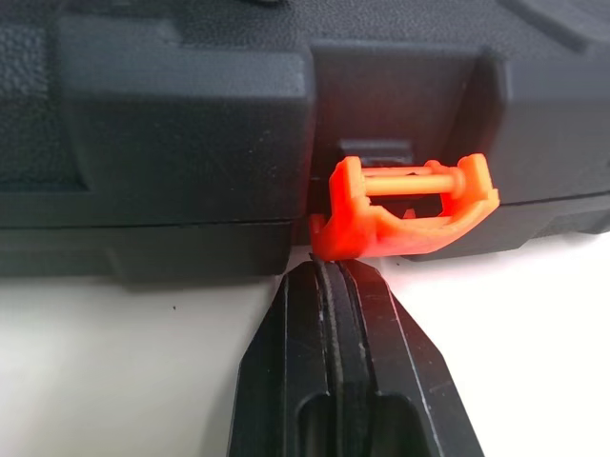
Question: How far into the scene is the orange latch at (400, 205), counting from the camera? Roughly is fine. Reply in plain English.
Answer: Along the camera's viewing axis, the orange latch at (400, 205) is 7 cm out.

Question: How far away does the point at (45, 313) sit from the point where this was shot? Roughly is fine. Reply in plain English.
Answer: The point at (45, 313) sits 9 cm from the camera.

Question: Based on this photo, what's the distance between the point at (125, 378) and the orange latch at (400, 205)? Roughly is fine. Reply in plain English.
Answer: The Euclidean distance from the point at (125, 378) to the orange latch at (400, 205) measures 7 cm.

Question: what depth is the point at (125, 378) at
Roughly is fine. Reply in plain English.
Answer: The depth at the point at (125, 378) is 8 cm.

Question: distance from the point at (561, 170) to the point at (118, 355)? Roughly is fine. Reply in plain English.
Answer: Measured in 3D, the distance from the point at (561, 170) to the point at (118, 355) is 11 cm.

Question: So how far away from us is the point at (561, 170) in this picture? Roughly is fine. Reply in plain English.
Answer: The distance from the camera to the point at (561, 170) comes out to 8 cm.

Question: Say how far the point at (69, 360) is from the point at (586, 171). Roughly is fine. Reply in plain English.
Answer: distance from the point at (69, 360) to the point at (586, 171) is roughly 12 cm

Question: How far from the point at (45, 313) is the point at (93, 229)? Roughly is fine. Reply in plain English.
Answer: The point at (45, 313) lies at a distance from the point at (93, 229) of about 4 cm.

